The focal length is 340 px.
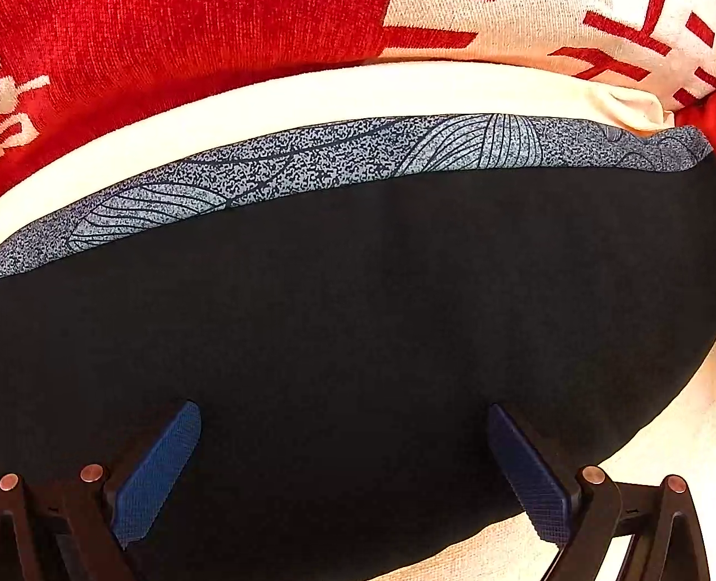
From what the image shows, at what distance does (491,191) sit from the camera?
0.126m

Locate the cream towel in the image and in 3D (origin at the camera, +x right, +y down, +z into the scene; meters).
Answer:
(449,83), at (0.044, -0.097, 0.136)

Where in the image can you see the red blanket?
(143, 22)

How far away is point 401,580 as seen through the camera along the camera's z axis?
0.085m

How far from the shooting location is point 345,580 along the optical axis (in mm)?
83

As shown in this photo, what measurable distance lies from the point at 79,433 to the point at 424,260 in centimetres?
14.7

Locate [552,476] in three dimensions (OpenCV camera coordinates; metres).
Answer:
(0.048, 0.044, 0.064)

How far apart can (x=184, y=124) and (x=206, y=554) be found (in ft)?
0.558

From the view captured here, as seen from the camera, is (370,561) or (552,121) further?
(552,121)

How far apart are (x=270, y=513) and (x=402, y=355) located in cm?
6.6

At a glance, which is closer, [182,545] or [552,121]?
[182,545]

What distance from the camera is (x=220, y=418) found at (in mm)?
98

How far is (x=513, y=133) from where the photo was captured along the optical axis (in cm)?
13.1

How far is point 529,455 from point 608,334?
0.234 ft

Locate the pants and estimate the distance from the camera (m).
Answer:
(338, 311), 0.109 m

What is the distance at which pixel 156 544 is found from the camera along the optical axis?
82mm

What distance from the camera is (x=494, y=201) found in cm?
12.4

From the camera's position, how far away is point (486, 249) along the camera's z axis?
0.387 ft

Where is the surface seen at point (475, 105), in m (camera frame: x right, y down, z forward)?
(0.055, -0.085, 0.134)

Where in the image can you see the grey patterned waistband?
(338, 155)
